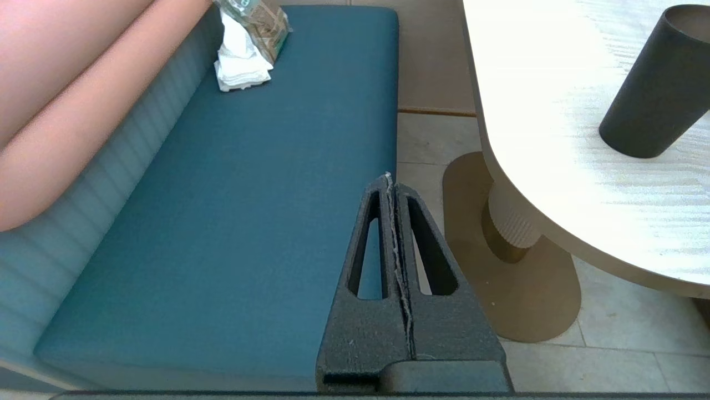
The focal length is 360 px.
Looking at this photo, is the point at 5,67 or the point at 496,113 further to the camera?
the point at 5,67

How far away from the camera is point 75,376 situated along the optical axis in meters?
0.60

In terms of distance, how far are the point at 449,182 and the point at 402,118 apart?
445 millimetres

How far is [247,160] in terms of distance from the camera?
79.5 centimetres

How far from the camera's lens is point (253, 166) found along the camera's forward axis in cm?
78.1

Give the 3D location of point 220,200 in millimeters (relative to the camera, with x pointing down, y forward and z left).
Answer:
(-6, 720, 273)

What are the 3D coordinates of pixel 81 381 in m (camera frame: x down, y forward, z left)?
(0.316, 0.629, 0.486)

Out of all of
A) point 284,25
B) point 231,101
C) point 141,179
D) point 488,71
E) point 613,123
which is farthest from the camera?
point 284,25

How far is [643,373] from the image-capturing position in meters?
0.97

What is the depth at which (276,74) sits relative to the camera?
1.02 m

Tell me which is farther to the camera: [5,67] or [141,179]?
[141,179]

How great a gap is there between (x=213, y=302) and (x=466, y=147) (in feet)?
4.16

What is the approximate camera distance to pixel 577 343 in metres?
1.02

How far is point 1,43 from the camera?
477 mm

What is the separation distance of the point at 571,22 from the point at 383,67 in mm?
573

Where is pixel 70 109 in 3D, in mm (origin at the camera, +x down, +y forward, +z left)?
(-148, 563, 452)

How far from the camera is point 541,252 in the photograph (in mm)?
1189

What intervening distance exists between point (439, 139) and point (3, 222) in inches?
55.96

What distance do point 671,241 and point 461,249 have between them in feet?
2.99

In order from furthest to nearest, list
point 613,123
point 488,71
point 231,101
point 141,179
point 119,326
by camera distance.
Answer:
point 231,101, point 141,179, point 119,326, point 488,71, point 613,123

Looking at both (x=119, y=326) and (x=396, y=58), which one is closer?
(x=119, y=326)

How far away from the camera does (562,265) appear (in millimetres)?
1160

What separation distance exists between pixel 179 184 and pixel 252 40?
0.48 metres
